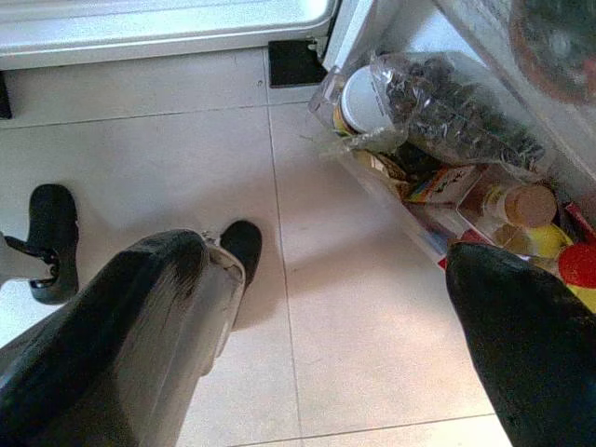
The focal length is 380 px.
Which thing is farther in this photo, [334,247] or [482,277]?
[334,247]

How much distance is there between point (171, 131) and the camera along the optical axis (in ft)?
2.089

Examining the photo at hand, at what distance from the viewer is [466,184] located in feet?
1.322

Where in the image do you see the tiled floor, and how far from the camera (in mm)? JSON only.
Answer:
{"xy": [354, 308], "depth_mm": 665}

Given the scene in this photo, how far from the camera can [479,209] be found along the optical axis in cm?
39.7

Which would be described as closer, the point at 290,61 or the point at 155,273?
the point at 155,273

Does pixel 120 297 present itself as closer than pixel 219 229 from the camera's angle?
Yes

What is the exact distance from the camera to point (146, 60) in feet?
2.049

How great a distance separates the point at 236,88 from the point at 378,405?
612mm

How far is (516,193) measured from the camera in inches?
13.87

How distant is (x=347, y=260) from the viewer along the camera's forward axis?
659 mm

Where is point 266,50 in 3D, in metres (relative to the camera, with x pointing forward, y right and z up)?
(0.630, -0.051, 0.285)

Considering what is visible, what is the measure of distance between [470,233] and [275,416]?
490 mm

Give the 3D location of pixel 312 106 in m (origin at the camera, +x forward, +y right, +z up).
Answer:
(0.634, 0.025, 0.192)

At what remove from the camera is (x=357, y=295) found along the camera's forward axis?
2.176 feet

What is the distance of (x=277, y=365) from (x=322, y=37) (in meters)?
0.558

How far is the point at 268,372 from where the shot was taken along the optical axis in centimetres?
67.2

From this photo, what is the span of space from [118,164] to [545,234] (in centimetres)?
61.7
